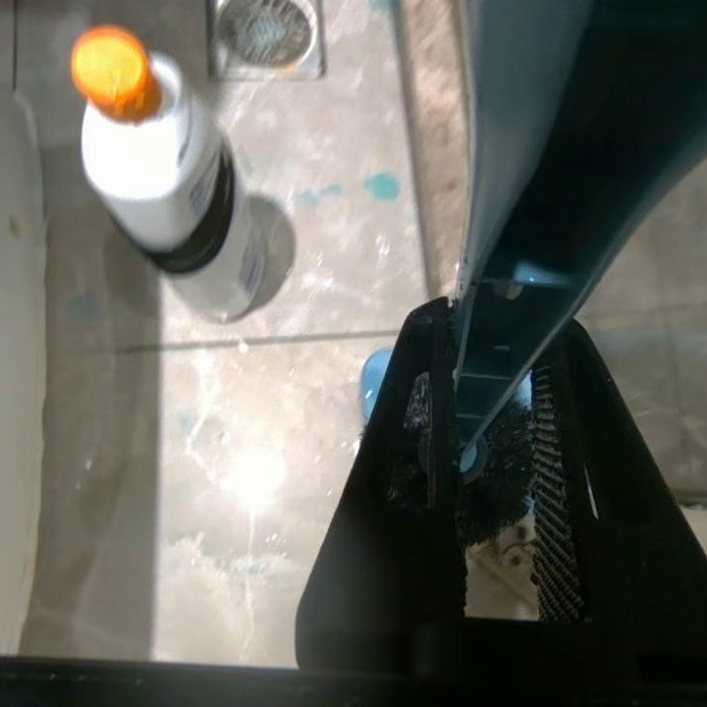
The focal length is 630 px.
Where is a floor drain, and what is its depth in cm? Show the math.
Position in the image: (267, 30)
Edges: (212, 39), (320, 39)
Span in pixels = 320 - 212 = 108 px
Real span ~ 9.2 cm
Distance = focal length * real span / span in pixels = 630 * 9.2 / 108 = 53.7 cm
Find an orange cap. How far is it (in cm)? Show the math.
Position in the image: (110, 70)
Edges: (76, 87), (148, 63)
Span in pixels = sqrt((148 - 76)**2 + (87 - 63)**2) = 76 px
Real span ~ 3.1 cm
Distance = focal length * real span / span in pixels = 630 * 3.1 / 76 = 25.7 cm
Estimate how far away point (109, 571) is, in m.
0.465
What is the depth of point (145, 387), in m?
0.490
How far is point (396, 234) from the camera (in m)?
0.537
